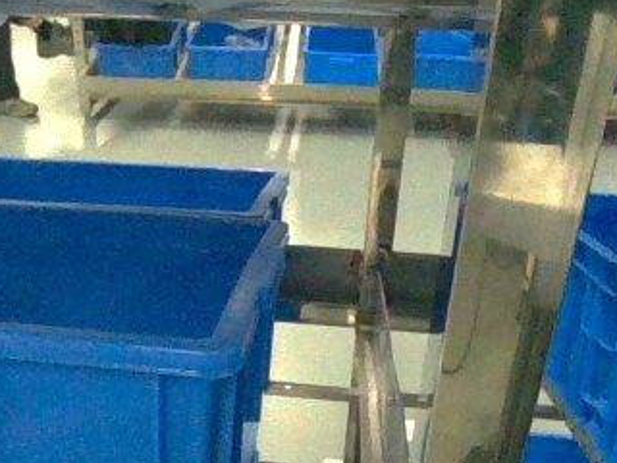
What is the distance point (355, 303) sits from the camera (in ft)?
3.583

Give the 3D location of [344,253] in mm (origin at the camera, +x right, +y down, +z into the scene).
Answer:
(49, 33, 1105)

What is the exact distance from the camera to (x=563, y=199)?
0.253 metres

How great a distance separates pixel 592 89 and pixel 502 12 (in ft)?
0.117

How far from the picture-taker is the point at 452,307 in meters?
0.272

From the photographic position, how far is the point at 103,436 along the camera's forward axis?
0.402m

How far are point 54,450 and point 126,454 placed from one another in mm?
41

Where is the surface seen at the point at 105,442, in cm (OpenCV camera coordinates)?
(-10.9, 11.3, 40.2)

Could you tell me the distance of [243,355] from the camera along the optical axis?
1.287ft

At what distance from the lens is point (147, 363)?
0.379m

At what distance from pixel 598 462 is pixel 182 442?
390 mm

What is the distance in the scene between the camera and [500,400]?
286 mm

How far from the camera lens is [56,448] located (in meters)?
0.407

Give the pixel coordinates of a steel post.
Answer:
(509, 342)
